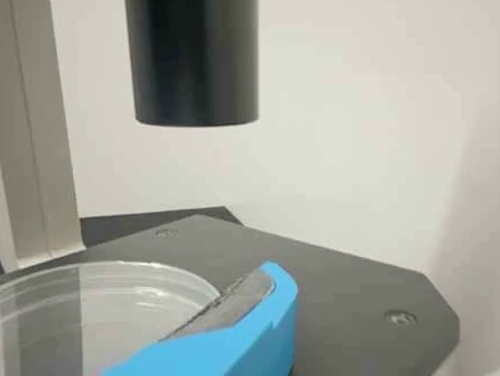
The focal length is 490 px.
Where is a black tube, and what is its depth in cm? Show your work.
Location: (190, 4)
Edges: (129, 40), (256, 40)
Span in pixels = 256 - 129 = 127 px
Real span ≈ 4.4 cm
Distance from the camera = focal length * real span / span in pixels = 490 * 4.4 / 127 = 17.0 cm
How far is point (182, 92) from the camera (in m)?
0.170
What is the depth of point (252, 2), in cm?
17.3
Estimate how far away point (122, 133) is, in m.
0.979
